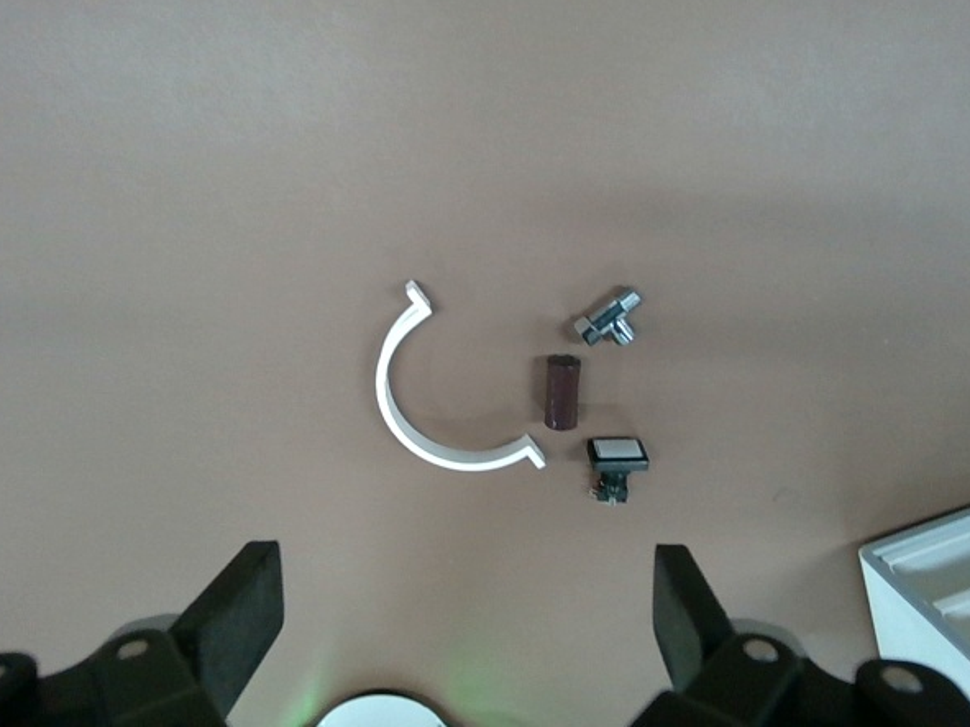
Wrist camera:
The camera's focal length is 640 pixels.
Am I to the right of the white curved clip, meaning I should slide left? (yes/no)

Yes.

For this image, determine the depth of the white curved clip.

57 cm.

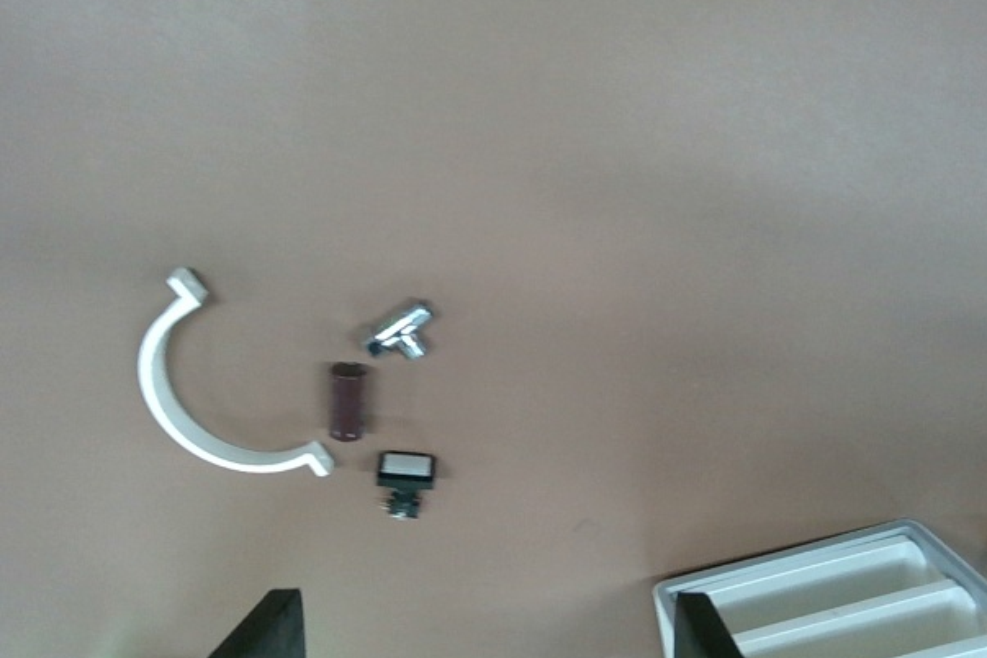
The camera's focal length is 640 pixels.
Am I to the right of the white curved clip, meaning I should slide left? (yes/no)

Yes.

For this image, determine the depth of the white curved clip.

50 cm.

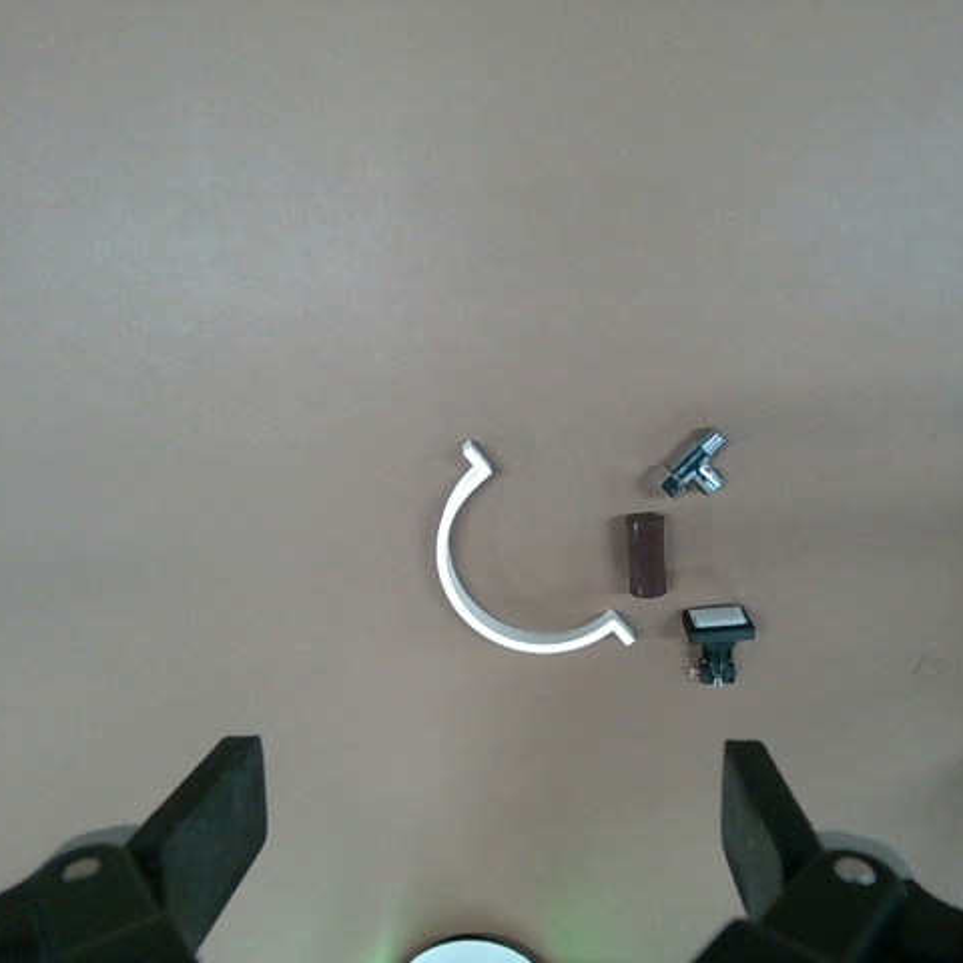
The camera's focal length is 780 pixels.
Am I to the right of the white curved clip, meaning I should slide left? (yes/no)

No.

For this image, determine the depth of the white curved clip.

61 cm.

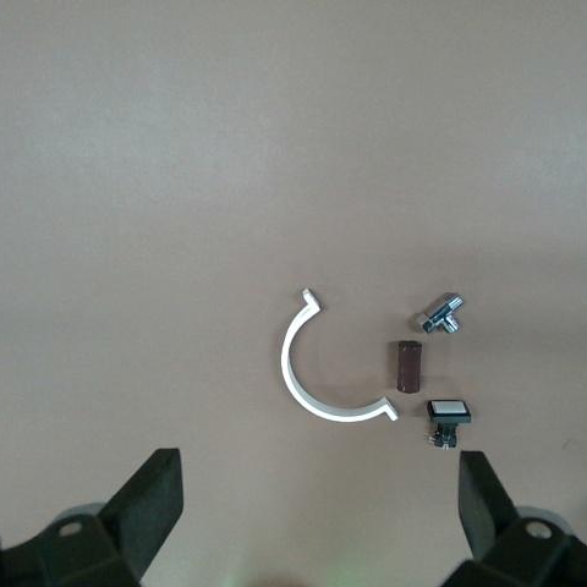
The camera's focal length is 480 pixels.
For this image, determine the depth of the white curved clip.

60 cm.

